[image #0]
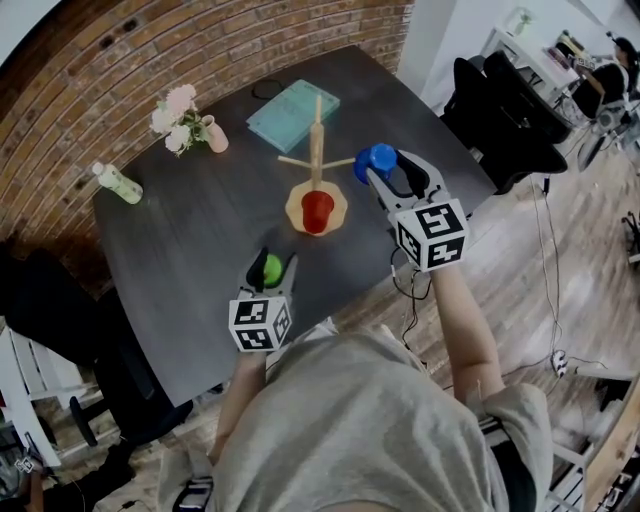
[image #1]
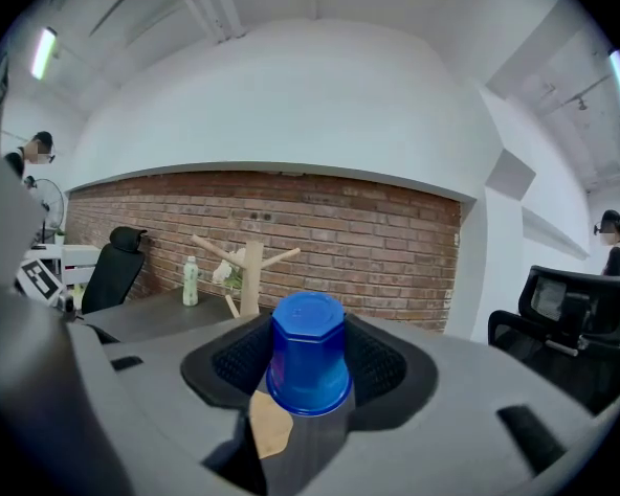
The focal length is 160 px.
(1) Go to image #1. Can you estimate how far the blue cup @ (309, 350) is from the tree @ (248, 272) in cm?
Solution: 11.7 cm
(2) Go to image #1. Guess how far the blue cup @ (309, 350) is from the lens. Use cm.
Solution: 9.4 cm
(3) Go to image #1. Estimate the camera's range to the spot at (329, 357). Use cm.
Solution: 9.8 cm
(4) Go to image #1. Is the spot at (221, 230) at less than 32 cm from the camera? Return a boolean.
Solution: False
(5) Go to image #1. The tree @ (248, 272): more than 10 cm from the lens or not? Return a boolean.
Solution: True
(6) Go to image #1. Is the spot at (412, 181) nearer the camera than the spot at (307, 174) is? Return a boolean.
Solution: True
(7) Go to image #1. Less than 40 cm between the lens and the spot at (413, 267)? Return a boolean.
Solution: False
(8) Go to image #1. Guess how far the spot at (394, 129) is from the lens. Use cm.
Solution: 57.4 cm
